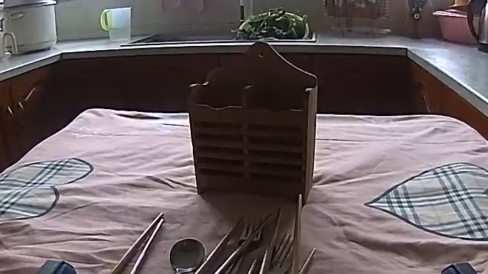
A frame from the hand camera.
Query: The slatted wooden holder width? Roughly is fine.
Result: 151 millimeters.
Query: Camera-to-slatted wooden holder range? Roughly is fine.
Result: 492 millimeters.
Query: The spoon at pixel (x=186, y=253) is how far from the slatted wooden holder at pixel (x=252, y=115)? Roughly is fine.
Result: 177 millimeters.
